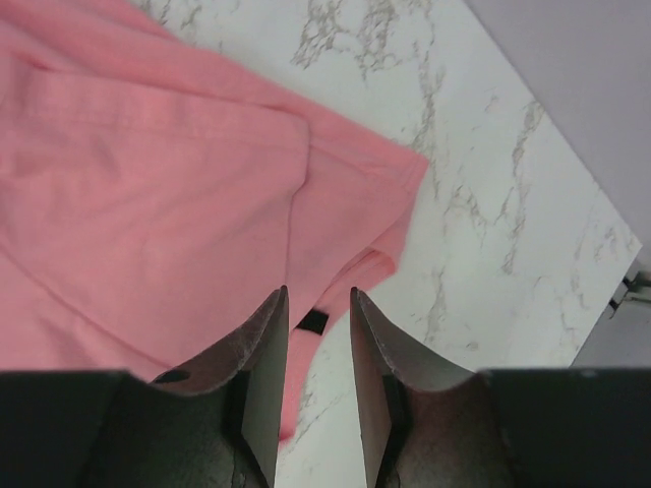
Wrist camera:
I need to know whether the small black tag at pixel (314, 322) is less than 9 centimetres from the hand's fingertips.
No

